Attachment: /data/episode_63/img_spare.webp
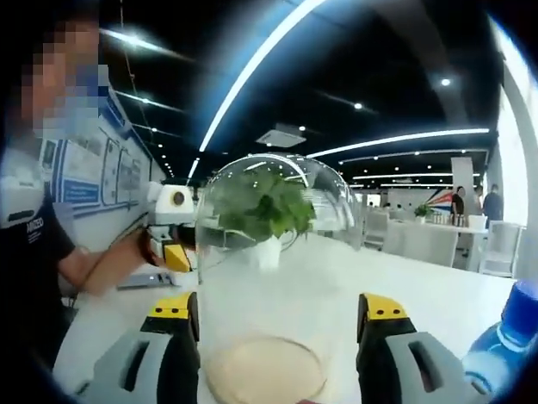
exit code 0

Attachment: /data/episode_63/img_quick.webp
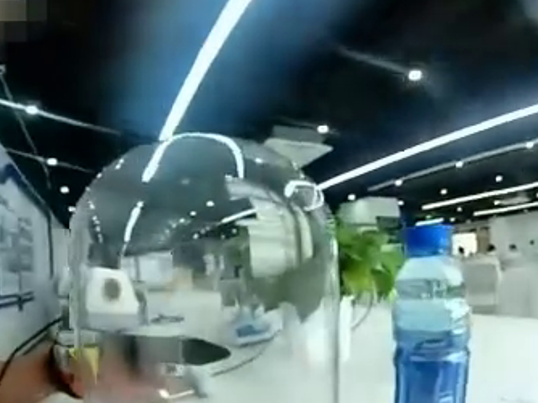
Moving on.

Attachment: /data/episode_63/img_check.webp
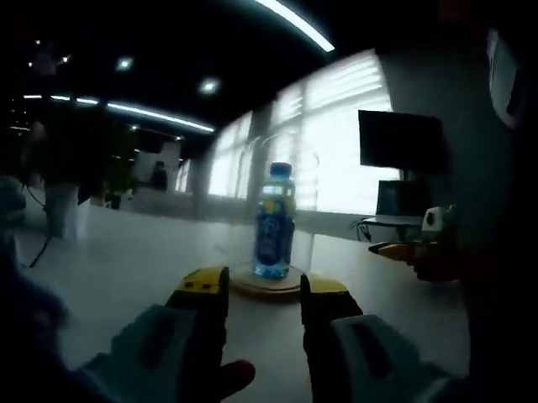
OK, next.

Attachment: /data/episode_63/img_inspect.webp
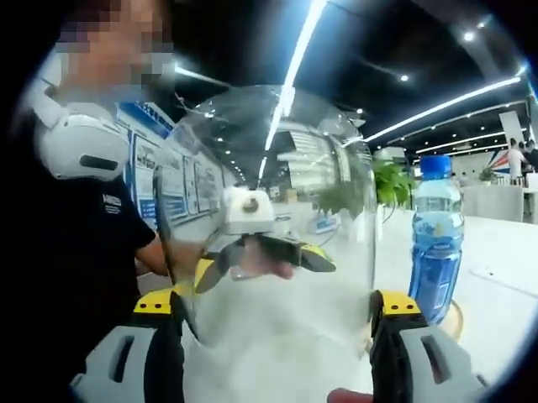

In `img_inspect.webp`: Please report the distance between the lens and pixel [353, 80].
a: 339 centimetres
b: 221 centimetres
b
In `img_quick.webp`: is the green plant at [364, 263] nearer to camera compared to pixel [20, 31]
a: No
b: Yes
b
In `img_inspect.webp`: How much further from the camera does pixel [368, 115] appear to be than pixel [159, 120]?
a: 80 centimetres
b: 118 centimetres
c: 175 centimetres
b
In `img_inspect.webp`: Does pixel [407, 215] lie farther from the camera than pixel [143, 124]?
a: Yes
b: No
b
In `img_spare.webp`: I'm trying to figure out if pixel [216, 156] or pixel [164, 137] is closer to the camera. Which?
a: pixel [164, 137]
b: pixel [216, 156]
a
